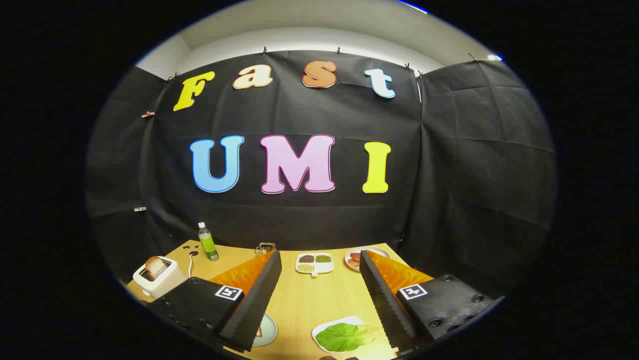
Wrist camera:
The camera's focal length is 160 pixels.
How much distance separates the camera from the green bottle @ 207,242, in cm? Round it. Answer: Roughly 53 centimetres.
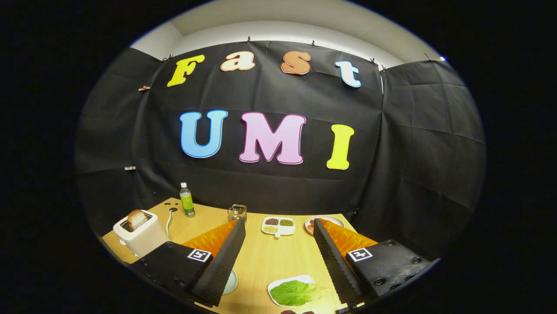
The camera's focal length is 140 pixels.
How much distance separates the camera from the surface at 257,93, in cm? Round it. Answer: Roughly 72 centimetres.
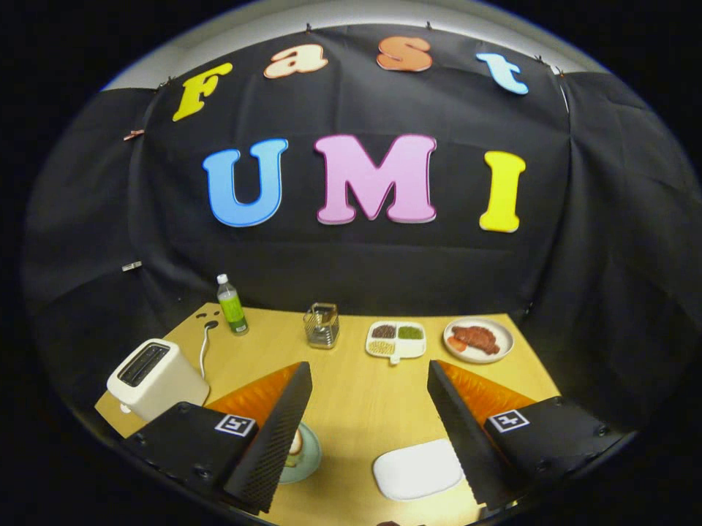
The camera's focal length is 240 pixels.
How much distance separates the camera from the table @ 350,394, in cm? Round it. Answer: Roughly 42 centimetres.
